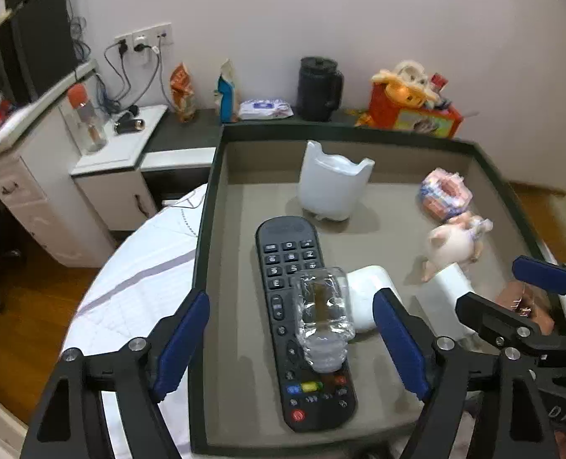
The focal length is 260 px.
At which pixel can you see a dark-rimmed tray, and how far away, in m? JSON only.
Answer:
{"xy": [207, 215], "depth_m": 0.155}

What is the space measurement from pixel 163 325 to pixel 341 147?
0.209 m

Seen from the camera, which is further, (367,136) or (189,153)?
(189,153)

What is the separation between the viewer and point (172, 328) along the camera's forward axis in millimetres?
81

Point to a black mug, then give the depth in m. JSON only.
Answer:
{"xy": [319, 88], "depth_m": 0.766}

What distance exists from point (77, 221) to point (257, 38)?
934 millimetres

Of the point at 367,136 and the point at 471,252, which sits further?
the point at 367,136

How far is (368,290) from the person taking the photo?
6.23 inches

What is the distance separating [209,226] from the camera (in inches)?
6.16

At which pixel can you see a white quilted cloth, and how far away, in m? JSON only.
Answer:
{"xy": [136, 274], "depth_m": 0.181}

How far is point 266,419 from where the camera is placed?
0.127 metres

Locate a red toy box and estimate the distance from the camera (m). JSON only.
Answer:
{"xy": [412, 113], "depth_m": 0.741}

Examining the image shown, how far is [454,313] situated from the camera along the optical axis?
13.4 centimetres

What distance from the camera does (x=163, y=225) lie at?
0.213m

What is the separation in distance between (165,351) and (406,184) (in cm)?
26.3

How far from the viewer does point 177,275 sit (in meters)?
0.185

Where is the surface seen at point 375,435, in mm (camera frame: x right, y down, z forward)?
(58, 134, 118)

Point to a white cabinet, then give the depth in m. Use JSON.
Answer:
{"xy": [115, 157], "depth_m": 0.698}

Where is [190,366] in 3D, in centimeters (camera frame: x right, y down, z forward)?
(-4.2, 6.2, 9.9)

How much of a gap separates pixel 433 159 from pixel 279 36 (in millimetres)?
796

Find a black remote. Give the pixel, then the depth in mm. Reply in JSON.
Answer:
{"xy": [280, 351], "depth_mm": 142}

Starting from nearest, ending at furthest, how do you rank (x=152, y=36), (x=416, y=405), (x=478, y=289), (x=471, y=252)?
(x=416, y=405)
(x=471, y=252)
(x=478, y=289)
(x=152, y=36)

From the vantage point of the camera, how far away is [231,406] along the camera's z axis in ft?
0.428
